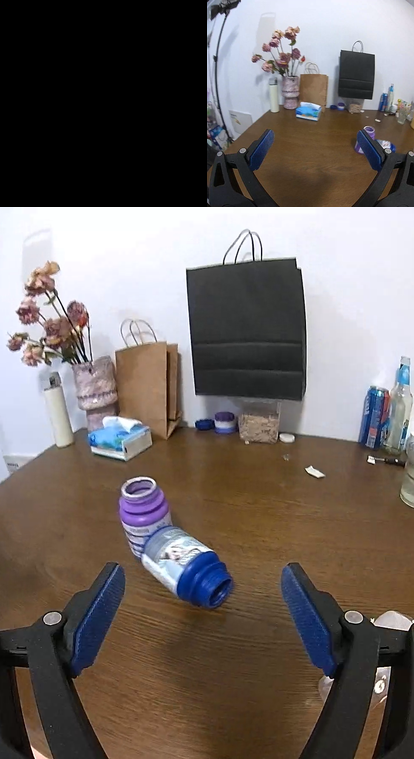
The blue jar near x=386, y=144 and point x=331, y=153 sit about 8 inches from each other.
The blue jar near x=386, y=144 has a depth from the camera of 10 inches.
From the purple jar near x=370, y=129 to point x=289, y=143 it is 12 inches.
Measured from the camera, the purple jar near x=370, y=129 is 12 inches away.
The range from the camera to point x=371, y=104 is 29 inches.
Looking at point x=294, y=72 and point x=289, y=143, the camera sits closer to point x=289, y=143.
Between point x=314, y=73 and point x=313, y=63, the distance is 3 inches.
